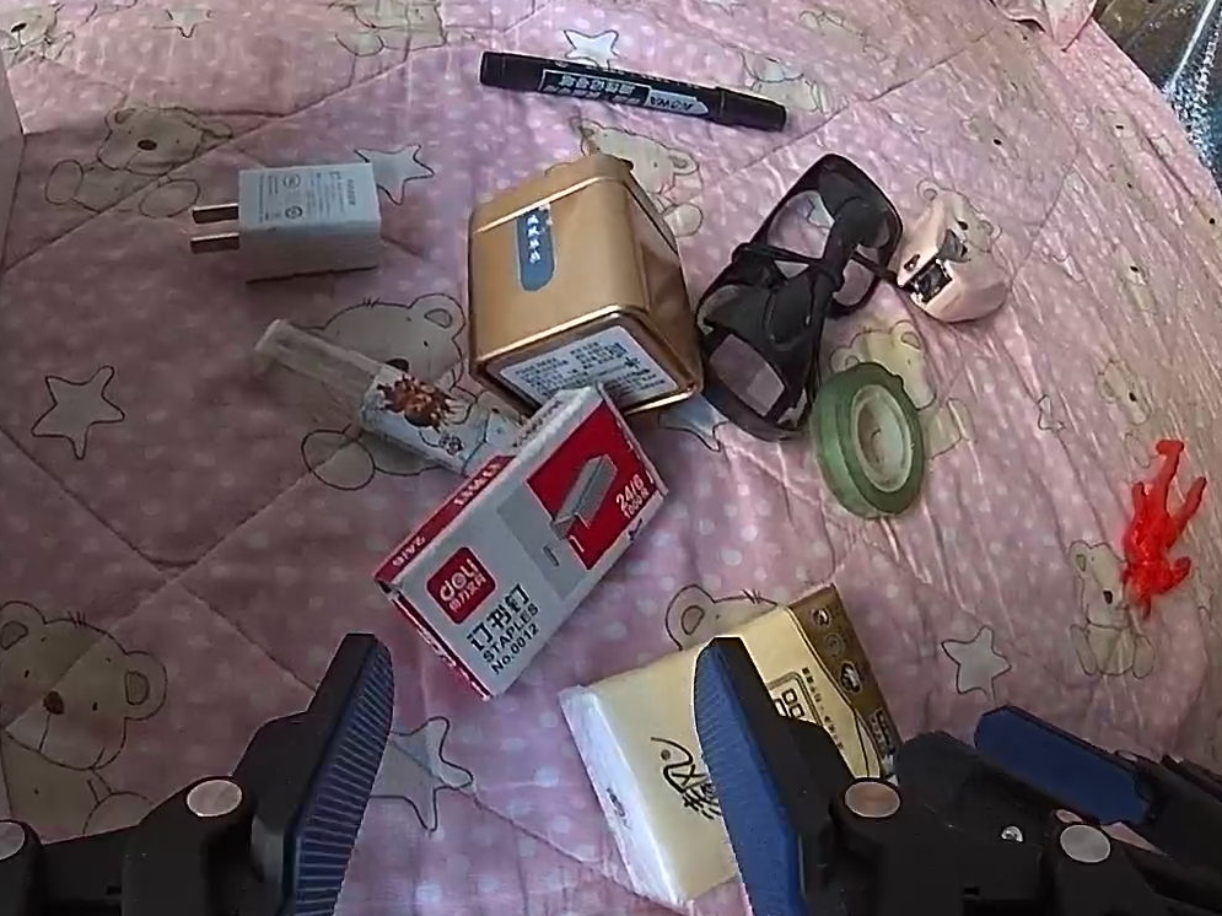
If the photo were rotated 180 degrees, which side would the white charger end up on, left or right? Right
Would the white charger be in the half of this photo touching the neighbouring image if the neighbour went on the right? No
